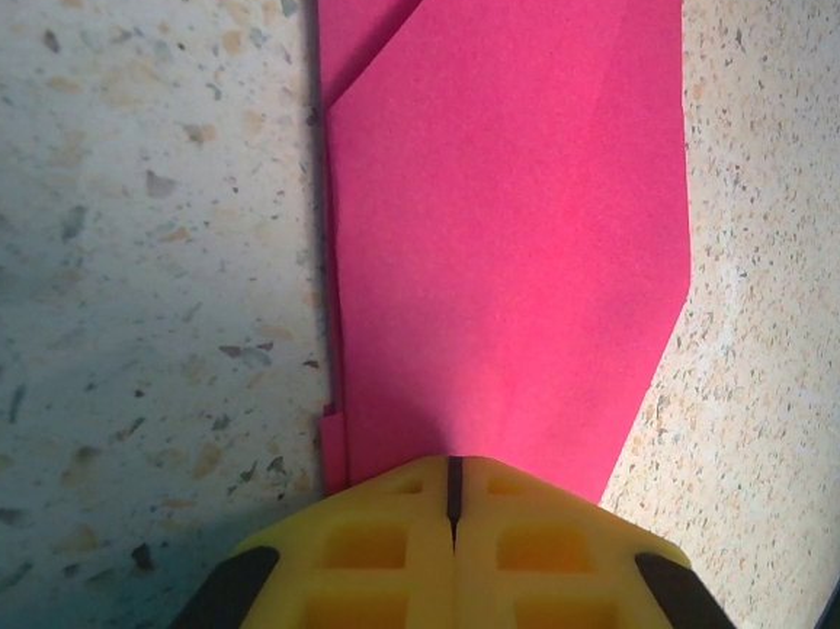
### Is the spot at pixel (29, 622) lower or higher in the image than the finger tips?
lower

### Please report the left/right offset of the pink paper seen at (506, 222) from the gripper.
right by 0.8 cm

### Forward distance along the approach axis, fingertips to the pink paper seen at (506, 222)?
approximately 2.1 cm

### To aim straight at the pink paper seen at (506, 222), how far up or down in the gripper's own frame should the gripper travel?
up by 3.8 cm

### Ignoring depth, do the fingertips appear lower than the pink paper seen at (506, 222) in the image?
yes

